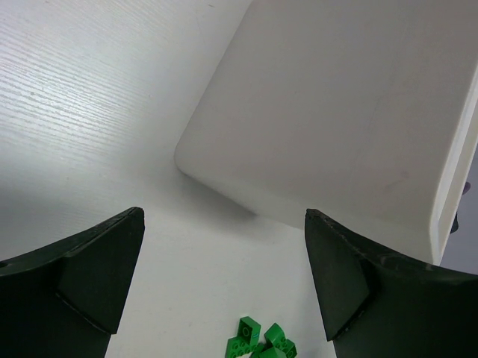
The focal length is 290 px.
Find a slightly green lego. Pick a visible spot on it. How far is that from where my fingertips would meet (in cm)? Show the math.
Where the fingertips would meet: pixel (222, 214), depth ≈ 14.9 cm
Slightly green lego: pixel (249, 328), depth ≈ 47.3 cm
Forward = object depth − fingertip depth = 47.3 − 14.9 = 32.4 cm
Right of the fingertips ≈ 3.2 cm
Down from the fingertips ≈ 22.1 cm
Total distance = √(forward² + right² + down²) = √(32.4² + 3.2² + 22.1²) = 39.3 cm
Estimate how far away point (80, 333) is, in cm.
9.0
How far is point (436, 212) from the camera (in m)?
0.15
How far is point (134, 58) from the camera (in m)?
0.31
